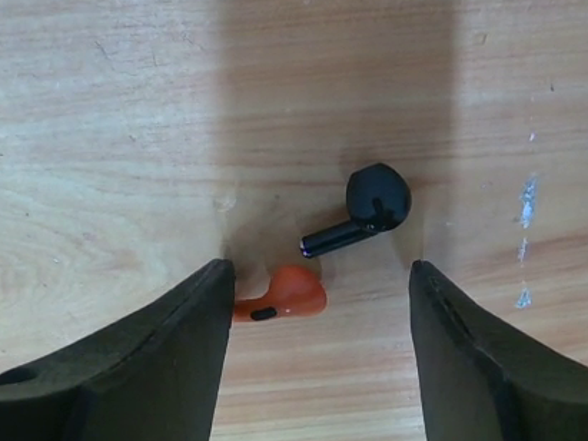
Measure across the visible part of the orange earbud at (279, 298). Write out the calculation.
Physical size ≈ 1.3 cm
Edge pixels: (276, 269), (281, 317)
Size in pixels = √((281 - 276)² + (317 - 269)²) = 48 px
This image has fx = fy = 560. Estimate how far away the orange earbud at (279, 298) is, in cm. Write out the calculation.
Distance = focal length · physical size / size in pixels = 560 · 1.3 / 48 = 15.2 cm
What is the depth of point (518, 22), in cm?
12.2
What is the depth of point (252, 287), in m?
0.156
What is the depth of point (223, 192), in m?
0.141
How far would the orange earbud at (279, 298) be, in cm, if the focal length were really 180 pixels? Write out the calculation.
Distance = focal length · physical size / size in pixels = 180 · 1.3 / 48 = 4.9 cm
